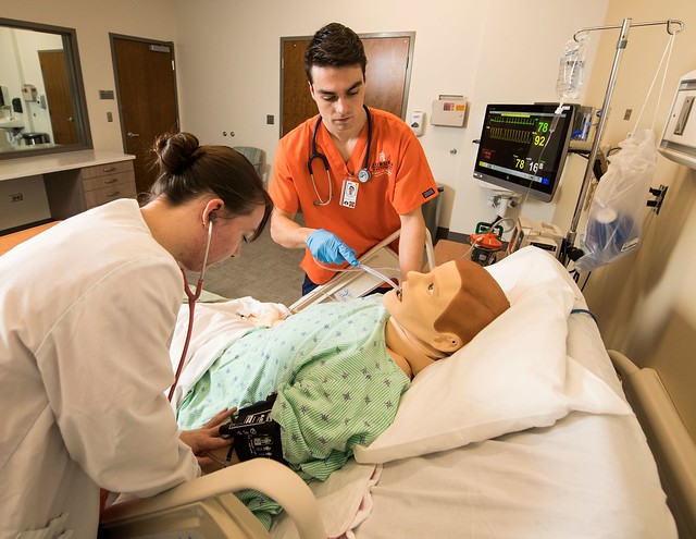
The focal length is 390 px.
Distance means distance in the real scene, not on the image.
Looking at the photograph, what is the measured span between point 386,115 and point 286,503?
1.43 meters

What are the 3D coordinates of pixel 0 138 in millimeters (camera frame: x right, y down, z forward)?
(-3520, -1322, 3928)

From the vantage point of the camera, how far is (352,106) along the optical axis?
1415 mm

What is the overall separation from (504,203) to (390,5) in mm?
2350

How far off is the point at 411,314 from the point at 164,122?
18.4ft

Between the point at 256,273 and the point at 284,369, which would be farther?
the point at 256,273

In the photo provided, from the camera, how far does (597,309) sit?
175 centimetres

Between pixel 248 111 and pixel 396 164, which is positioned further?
pixel 248 111

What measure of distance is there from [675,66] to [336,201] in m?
1.31

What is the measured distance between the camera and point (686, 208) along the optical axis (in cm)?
111

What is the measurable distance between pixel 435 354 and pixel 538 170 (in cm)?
135

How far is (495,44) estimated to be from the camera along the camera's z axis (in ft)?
11.4

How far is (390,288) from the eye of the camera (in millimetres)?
1695

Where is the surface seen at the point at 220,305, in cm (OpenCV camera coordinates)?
(-59, 17, 179)

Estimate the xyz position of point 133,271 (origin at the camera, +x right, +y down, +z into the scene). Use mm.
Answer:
(-336, 3, 607)

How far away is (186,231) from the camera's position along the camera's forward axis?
0.83 m

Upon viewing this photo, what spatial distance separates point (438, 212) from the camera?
4.33 metres

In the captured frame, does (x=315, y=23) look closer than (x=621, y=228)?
No

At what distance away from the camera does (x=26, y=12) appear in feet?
12.4

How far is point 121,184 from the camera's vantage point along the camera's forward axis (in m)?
4.34

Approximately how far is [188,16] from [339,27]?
5049mm

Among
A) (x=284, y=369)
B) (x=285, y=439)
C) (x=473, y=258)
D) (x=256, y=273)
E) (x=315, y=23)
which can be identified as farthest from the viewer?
(x=315, y=23)

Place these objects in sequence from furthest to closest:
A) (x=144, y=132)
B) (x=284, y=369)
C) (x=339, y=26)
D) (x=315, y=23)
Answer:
(x=144, y=132), (x=315, y=23), (x=339, y=26), (x=284, y=369)
